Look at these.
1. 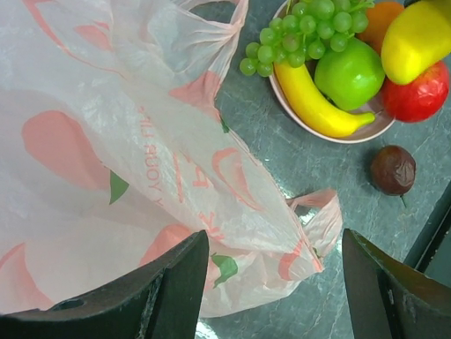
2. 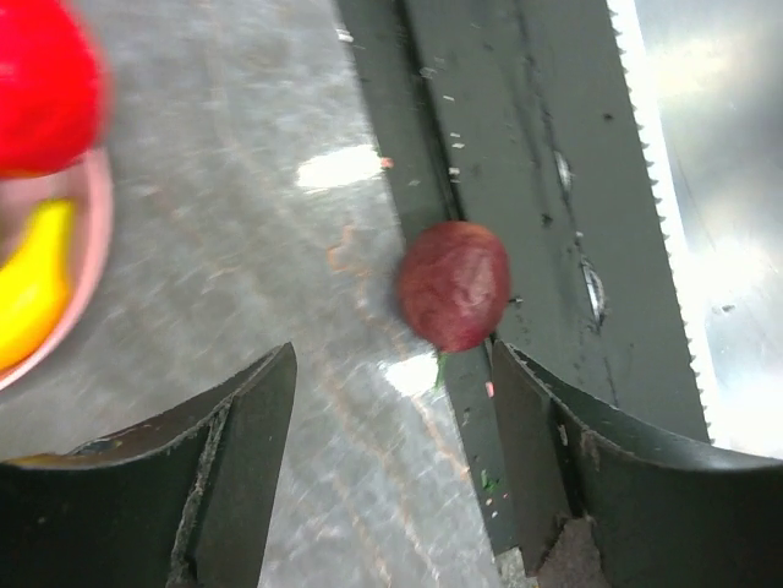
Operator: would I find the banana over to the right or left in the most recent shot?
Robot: Left
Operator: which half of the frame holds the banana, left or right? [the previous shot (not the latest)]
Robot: Right
